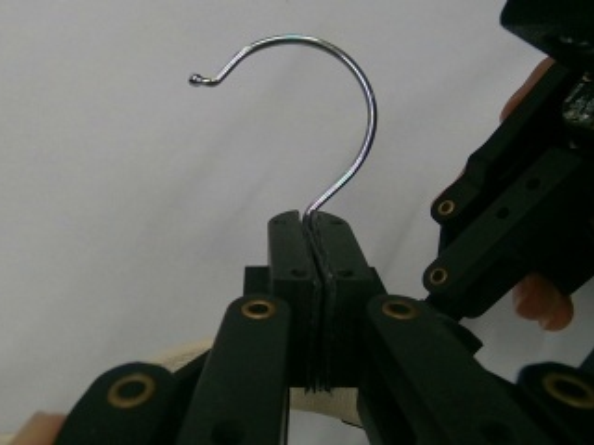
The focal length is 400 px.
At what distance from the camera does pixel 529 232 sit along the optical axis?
4.52 inches

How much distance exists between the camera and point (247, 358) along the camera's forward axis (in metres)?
0.059

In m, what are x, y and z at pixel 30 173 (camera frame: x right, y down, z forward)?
(-0.147, -0.027, 0.210)

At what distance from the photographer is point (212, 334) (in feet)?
0.546

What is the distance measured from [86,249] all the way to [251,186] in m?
0.086

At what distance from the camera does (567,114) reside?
0.108m

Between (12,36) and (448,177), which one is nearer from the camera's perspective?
(448,177)

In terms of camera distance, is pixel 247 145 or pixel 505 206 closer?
pixel 505 206

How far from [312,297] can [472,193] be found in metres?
0.062

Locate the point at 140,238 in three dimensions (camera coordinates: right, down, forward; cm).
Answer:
(-7.6, 0.8, 19.0)

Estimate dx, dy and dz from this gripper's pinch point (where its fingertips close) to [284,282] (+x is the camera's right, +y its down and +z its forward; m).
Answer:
(-0.003, 0.004, -0.035)

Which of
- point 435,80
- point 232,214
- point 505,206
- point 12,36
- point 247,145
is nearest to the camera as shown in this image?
point 505,206

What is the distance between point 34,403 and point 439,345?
0.161m

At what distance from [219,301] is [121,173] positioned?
0.094m

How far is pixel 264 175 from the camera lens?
0.691 ft

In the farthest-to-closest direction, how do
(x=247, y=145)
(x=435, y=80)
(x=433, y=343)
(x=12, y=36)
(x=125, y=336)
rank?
1. (x=12, y=36)
2. (x=435, y=80)
3. (x=247, y=145)
4. (x=125, y=336)
5. (x=433, y=343)

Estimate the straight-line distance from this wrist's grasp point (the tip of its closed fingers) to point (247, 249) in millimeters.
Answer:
78

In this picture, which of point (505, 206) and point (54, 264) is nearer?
point (505, 206)

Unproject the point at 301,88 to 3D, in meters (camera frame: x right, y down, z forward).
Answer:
(0.002, -0.082, 0.246)

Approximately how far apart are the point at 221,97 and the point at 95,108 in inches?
3.05

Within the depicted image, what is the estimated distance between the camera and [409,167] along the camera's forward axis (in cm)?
21.5

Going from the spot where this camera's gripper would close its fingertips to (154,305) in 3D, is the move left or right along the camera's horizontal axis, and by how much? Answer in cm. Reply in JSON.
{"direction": "left", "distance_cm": 6.3}

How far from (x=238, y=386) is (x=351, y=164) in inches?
6.85

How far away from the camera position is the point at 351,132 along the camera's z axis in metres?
0.227

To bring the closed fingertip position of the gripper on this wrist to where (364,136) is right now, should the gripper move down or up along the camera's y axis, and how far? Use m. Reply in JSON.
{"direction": "up", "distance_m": 0.051}

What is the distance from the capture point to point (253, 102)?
9.42 inches

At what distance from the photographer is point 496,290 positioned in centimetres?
12.5
